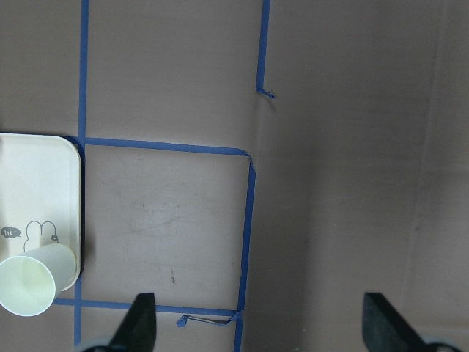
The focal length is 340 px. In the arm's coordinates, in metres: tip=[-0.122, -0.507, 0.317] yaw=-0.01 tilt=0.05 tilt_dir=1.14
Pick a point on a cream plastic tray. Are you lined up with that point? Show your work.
Cream plastic tray: at (39, 165)
Going straight down, the gripper lands at: (242, 201)
Error right in the image ≈ -0.284 m
Error up in the image ≈ 0.059 m
Image right, in the arm's axes = (cos(yaw), sin(yaw)) = (cos(-0.01), sin(-0.01)) = (1.000, -0.010)
Image up, in the arm's axes = (-sin(yaw), cos(yaw)) = (0.010, 1.000)
Move = error right × image right + error up × image up = -0.284 × (1.000, -0.010) + 0.059 × (0.010, 1.000) = (-0.283, 0.062) m
New position = tip + move = (-0.122, -0.507) + (-0.283, 0.062) = (-0.405, -0.445) m
Distance to move = √((-0.283)² + 0.062²) = 0.290 m
Lined up (within 0.02 m)? 0.290 ≥ 0.02, so no
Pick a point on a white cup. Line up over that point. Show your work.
White cup: at (34, 275)
Going straight down, the gripper lands at: (242, 201)
Error right in the image ≈ -0.297 m
Error up in the image ≈ -0.096 m
Image right, in the arm's axes = (cos(yaw), sin(yaw)) = (cos(-0.01), sin(-0.01)) = (1.000, -0.010)
Image up, in the arm's axes = (-sin(yaw), cos(yaw)) = (0.010, 1.000)
Move = error right × image right + error up × image up = -0.297 × (1.000, -0.010) + (-0.096) × (0.010, 1.000) = (-0.298, -0.093) m
New position = tip + move = (-0.122, -0.507) + (-0.298, -0.093) = (-0.420, -0.600) m
Distance to move = √((-0.298)² + (-0.093)²) = 0.312 m
Lined up before moving (within 0.02 m)? 0.312 ≥ 0.02, so no
